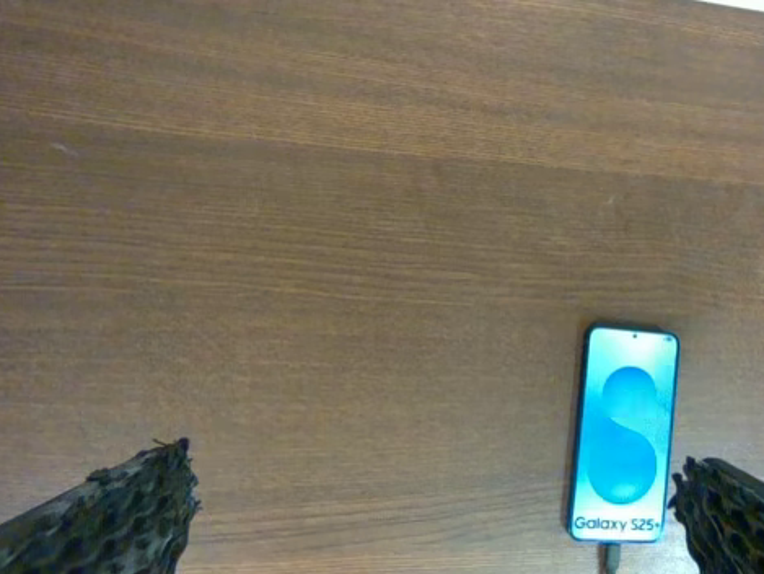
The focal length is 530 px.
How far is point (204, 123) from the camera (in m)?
0.35
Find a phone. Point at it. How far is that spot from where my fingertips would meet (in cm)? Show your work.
Where the fingertips would meet: at (441, 482), depth ≈ 9.5 cm
Phone: at (629, 372), depth ≈ 39.6 cm
Forward = object depth - fingertip depth = 39.6 - 9.5 = 30.1 cm
Right of the fingertips ≈ 13.8 cm
Down from the fingertips ≈ 2.4 cm
Total distance = sqrt(forward^2 + right^2 + down^2) = sqrt(30.1^2 + 13.8^2 + 2.4^2) = 33.2 cm
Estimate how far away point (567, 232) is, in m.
0.40
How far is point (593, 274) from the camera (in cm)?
40.3
